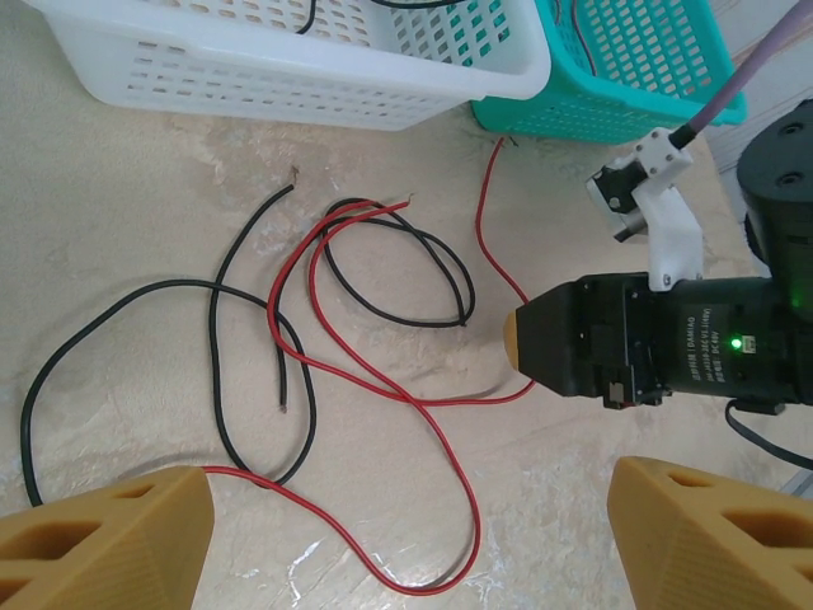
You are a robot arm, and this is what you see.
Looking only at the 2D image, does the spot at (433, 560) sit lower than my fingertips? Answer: yes
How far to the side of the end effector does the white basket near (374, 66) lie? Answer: left by 1.4 centimetres
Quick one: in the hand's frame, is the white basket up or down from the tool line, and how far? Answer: up by 7.0 centimetres
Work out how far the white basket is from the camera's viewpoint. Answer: 21.1 centimetres
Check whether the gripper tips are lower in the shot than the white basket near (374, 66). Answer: yes
